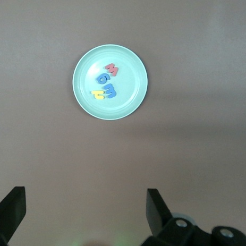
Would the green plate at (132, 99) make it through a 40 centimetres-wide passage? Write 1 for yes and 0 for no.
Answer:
1
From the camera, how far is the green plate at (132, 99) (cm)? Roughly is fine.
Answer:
Close to 57 centimetres.
